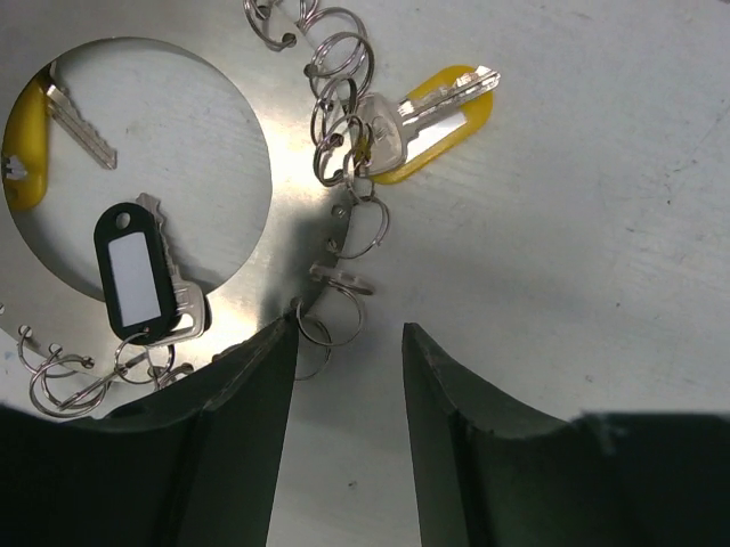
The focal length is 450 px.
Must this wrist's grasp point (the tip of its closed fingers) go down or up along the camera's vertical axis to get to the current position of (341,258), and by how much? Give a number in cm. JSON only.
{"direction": "up", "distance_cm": 2.4}

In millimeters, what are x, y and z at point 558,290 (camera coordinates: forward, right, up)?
(158, 69, -4)

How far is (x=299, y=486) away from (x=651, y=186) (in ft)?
0.55

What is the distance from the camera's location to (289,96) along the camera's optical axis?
14.4 centimetres

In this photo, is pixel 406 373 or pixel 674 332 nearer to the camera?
pixel 406 373

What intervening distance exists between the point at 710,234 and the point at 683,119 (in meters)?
0.04

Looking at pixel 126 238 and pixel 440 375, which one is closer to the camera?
pixel 440 375

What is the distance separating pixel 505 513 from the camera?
0.164 ft

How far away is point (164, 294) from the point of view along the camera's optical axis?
5.84 inches

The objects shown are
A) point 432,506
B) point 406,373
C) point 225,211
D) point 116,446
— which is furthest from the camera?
point 225,211

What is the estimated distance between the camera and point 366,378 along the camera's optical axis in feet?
0.54

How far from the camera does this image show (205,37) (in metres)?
0.14

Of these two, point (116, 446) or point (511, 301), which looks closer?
point (116, 446)

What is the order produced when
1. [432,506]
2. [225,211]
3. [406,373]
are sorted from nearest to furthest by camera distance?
[432,506] → [406,373] → [225,211]

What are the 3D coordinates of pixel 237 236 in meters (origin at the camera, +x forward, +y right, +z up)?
(0.157, -0.044, 0.015)

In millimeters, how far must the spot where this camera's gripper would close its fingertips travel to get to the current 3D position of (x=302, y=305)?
19

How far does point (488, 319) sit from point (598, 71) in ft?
0.30

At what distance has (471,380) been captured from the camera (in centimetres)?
9.4

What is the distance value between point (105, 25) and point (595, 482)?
0.18 meters

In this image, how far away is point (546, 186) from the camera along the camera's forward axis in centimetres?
15.2

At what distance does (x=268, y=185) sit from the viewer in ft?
0.50

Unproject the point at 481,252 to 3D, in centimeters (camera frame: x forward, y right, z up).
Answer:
(15.7, 4.2, 0.9)

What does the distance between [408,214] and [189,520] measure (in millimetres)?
113

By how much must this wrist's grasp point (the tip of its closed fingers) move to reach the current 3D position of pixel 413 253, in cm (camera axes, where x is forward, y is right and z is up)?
(0.8, 2.3, 2.6)

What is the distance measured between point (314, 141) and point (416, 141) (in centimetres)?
3.4

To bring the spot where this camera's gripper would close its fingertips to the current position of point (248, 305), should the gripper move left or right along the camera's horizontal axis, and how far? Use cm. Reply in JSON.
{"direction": "left", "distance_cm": 3.5}

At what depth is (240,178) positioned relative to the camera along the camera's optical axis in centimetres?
15.3
